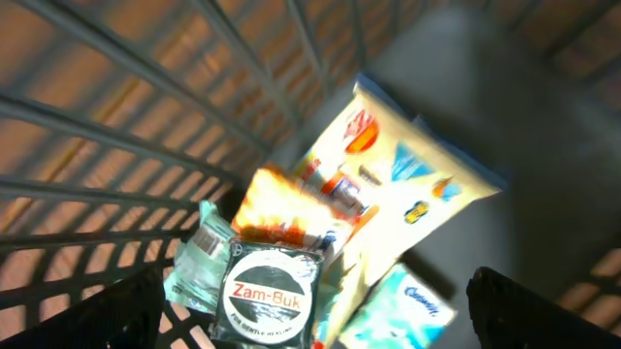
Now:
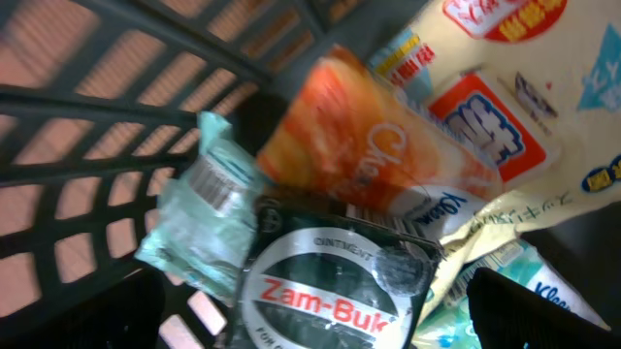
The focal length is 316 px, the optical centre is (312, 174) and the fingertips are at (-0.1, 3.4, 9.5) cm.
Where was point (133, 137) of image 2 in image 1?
[163, 216]
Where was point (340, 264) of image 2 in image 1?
[274, 270]
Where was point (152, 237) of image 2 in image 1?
[169, 278]
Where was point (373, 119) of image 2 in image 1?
[284, 196]
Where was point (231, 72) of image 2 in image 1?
[217, 178]
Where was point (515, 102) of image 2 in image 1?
[361, 180]
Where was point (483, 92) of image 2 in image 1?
[346, 177]
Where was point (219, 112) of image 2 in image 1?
[211, 200]
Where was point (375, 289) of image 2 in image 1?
[293, 282]
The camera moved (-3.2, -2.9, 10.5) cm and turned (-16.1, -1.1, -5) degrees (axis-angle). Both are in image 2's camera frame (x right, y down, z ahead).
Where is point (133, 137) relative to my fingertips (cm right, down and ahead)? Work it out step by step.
Match in image 1: (163, 216)
Lens distortion: small
With the camera's turn undone = (163, 216) rotated by (16.1, 1.1, 5) degrees = (170, 114)
Disparity in x = 170 − 133 = 37 px
Pixels from centre = 170 − 312 = -142 px
Depth = (focal length × move right − pixels from centre × move ahead) ÷ disparity = (316 × (-3.2) − (-142) × 10.5) ÷ 37 = (-1011.2 − (-1491)) ÷ 37 = 479.8 ÷ 37 = 13.0 cm
Right of the camera = (x − centre x) × depth ÷ focal length = (133 − 312) × 13.0 ÷ 316 = -7.4 cm
Down from the camera = (y − centre y) × depth ÷ focal length = (137 − 174) × 13.0 ÷ 316 = -1.5 cm
From the fingertips = (right, down, depth) − fingertips = (-7.4, -1.5, 13.0) − (-0.1, 3.4, 9.5) = (-7.3, -4.9, 3.5) cm
Between the fingers? no
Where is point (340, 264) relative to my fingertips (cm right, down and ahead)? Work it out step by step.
Match in image 1: (274, 270)
Lens distortion: small
With the camera's turn undone = (274, 270) rotated by (16.1, 1.1, 5) degrees = (278, 175)
Disparity in y = 175 − 264 = -89 px
Pixels from centre = 175 − 174 = 1 px
Depth = (focal length × move down − pixels from centre × move ahead) ÷ disparity = (316 × (-2.9) − 1 × 10.5) ÷ (-89) = (-916.4 − 10.5) ÷ (-89) = -926.9 ÷ (-89) = 10.4 cm
Right of the camera = (x − centre x) × depth ÷ focal length = (340 − 312) × 10.4 ÷ 316 = 0.9 cm
Down from the camera = (y − centre y) × depth ÷ focal length = (264 − 174) × 10.4 ÷ 316 = 3.0 cm
From the fingertips = (right, down, depth) − fingertips = (0.9, 3.0, 10.4) − (-0.1, 3.4, 9.5) = (1.0, -0.4, 0.9) cm
Between the fingers? maybe
